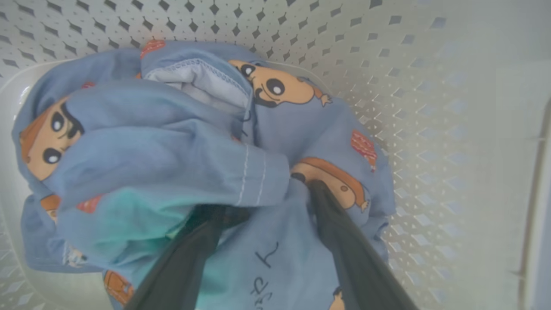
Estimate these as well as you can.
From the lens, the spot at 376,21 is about 5.9 in away.
